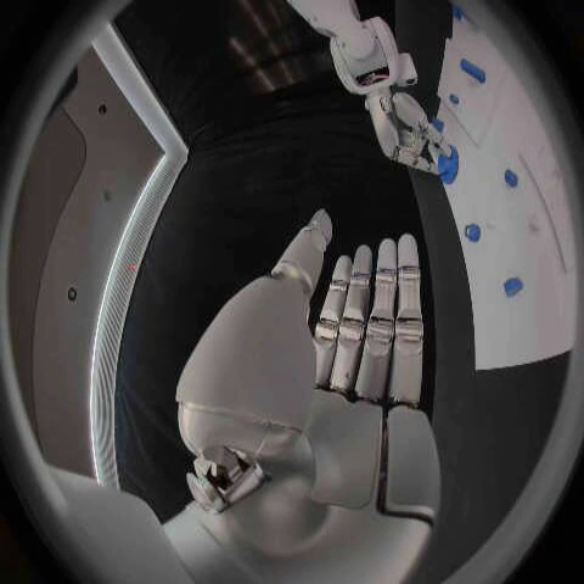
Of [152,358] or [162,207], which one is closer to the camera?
[152,358]

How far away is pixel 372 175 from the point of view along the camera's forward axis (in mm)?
761

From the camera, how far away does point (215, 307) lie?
686 millimetres

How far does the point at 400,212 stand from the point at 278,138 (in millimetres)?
930

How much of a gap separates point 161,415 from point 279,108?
6.033 ft

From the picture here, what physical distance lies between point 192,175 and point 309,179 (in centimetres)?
100.1

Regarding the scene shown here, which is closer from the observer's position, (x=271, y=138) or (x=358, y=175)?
(x=358, y=175)

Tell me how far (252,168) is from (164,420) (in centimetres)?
124.5

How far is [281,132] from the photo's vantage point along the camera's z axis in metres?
1.038

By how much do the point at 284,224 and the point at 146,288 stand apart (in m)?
0.929

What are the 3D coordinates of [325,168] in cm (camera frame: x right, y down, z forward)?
(17.6, -55.5, 83.0)

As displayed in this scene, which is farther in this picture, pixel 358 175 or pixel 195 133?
pixel 195 133

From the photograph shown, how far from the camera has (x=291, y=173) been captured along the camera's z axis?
86.1 cm

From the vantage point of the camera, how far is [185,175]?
3.726 ft

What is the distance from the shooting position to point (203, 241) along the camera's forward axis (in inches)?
32.44

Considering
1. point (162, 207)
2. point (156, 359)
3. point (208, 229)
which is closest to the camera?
point (156, 359)

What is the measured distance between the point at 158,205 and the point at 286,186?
3.580 ft

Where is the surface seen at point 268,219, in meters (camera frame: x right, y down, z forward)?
(-0.125, -0.284, 0.780)

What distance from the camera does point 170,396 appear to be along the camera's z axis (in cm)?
59.3

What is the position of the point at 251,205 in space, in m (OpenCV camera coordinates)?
(-0.229, -0.377, 0.837)

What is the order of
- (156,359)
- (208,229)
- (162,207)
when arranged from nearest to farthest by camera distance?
(156,359), (208,229), (162,207)

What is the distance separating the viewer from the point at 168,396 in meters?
0.595

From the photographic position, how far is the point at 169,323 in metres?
0.711
